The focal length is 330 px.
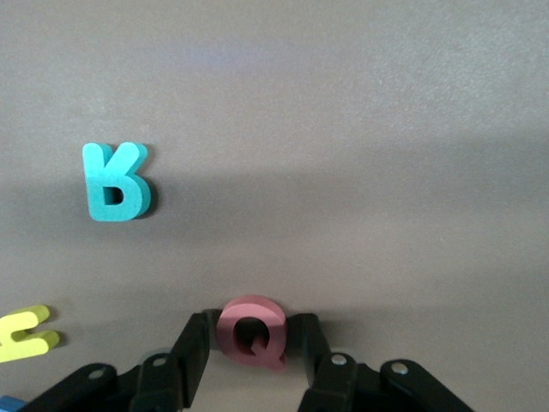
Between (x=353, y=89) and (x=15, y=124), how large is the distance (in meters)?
0.15

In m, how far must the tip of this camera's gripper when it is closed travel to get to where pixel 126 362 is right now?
0.07

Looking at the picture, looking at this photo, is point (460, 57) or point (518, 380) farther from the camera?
point (518, 380)

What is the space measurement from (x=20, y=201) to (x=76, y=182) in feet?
0.10

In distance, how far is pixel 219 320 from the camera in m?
0.15

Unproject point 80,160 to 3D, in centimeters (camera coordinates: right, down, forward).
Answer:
(-8.8, -2.1, 14.8)

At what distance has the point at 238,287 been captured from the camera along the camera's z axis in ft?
0.50

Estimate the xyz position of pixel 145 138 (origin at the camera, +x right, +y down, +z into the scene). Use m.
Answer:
(-0.057, -0.030, 0.143)

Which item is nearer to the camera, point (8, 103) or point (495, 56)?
point (495, 56)

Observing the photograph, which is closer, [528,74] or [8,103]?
[528,74]

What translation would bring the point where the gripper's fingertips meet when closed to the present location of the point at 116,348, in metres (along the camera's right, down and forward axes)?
(-0.069, 0.010, 0.000)

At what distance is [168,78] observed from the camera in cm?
13.7

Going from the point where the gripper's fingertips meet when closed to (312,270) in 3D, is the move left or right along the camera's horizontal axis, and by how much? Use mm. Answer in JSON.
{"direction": "right", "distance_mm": 27}

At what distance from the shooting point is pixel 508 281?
0.14 meters

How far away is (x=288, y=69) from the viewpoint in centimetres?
13.2

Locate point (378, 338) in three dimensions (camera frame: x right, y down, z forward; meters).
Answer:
(0.046, 0.059, 0.150)

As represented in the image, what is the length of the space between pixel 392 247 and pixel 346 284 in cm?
2.5

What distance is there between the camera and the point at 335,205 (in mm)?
141

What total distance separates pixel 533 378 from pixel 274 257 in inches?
4.99

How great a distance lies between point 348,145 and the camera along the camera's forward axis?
13.5cm

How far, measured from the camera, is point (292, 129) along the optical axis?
136 millimetres

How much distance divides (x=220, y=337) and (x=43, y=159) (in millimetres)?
114

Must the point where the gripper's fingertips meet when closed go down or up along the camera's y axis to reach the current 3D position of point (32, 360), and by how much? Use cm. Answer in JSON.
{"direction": "down", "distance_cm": 2.0}

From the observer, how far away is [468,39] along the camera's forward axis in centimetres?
12.4

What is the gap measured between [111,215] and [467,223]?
5.92 inches
